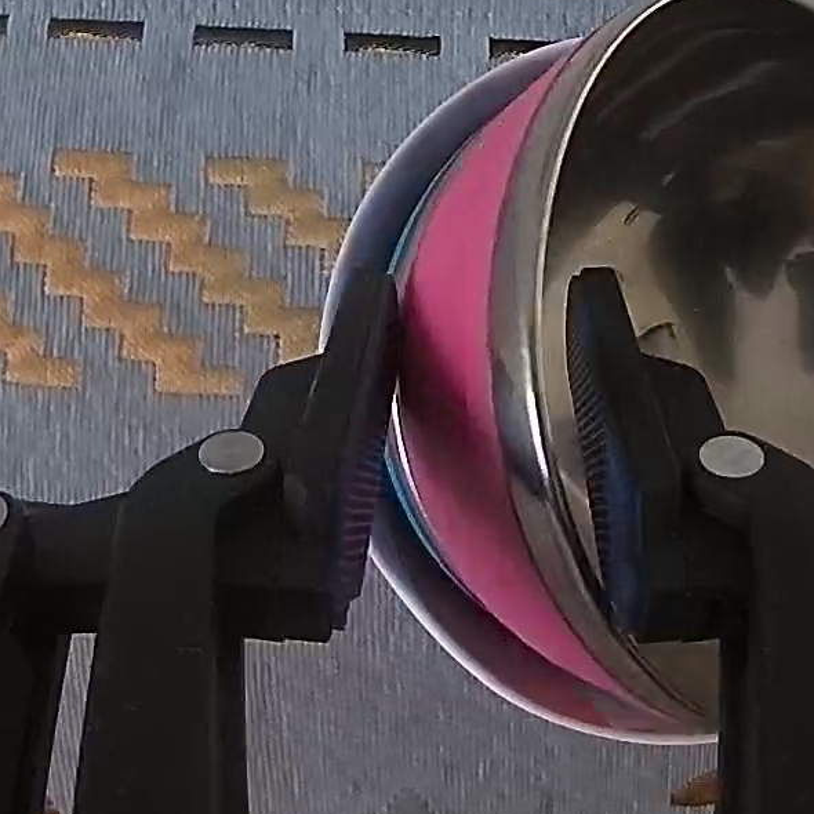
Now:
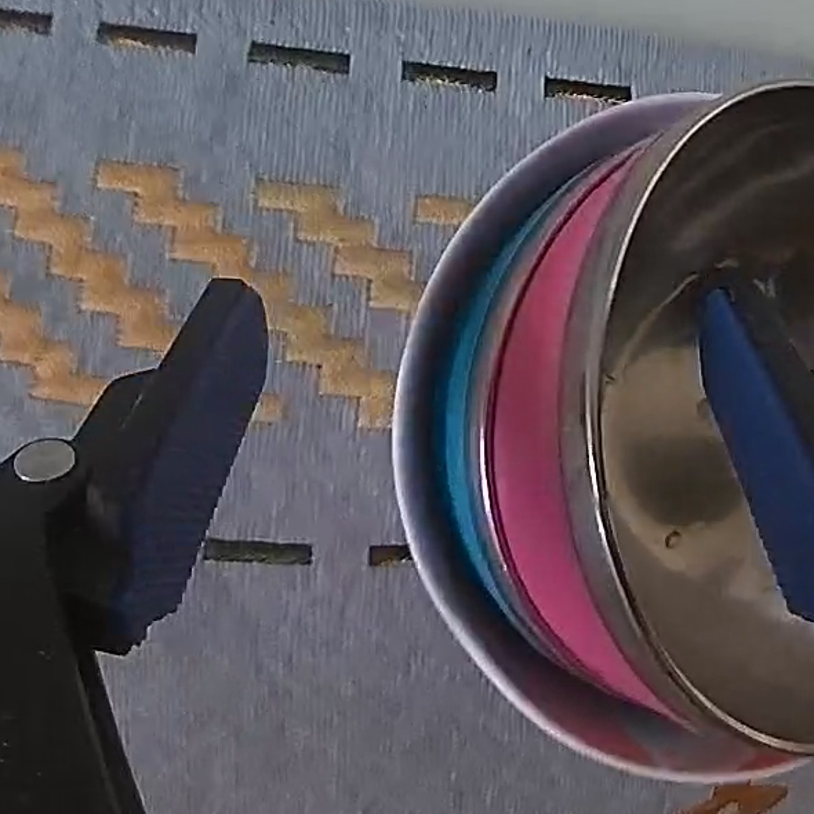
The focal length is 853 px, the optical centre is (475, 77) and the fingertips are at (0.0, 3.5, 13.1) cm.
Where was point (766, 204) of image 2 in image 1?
[705, 131]
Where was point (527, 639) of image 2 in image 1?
[484, 611]
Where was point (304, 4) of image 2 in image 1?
out of view
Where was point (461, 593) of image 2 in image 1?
[411, 565]
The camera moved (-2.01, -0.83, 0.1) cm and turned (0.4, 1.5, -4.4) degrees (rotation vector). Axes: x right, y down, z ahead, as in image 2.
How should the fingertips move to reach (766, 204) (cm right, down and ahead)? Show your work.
In image 1: (705, 131)
Lens distortion: too large to triangulate
Depth ≈ 15.6 cm
Right of the camera ≈ 5.6 cm
Down from the camera ≈ 2.4 cm
Offset = (right, down, depth) - fingertips = (5.6, 2.4, 15.6) - (0.0, 3.5, 13.1) = (5.6, -1.1, 2.5) cm
Would the fingertips close on that exact spot? no
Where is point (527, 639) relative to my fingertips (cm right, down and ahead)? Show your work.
In image 1: (484, 611)
Lens distortion: too large to triangulate
Depth ≈ 12.2 cm
Right of the camera ≈ 0.9 cm
Down from the camera ≈ 9.6 cm
Offset = (right, down, depth) - fingertips = (0.9, 9.6, 12.2) - (0.0, 3.5, 13.1) = (0.9, 6.1, -0.9) cm
Would the fingertips close on that exact spot? no
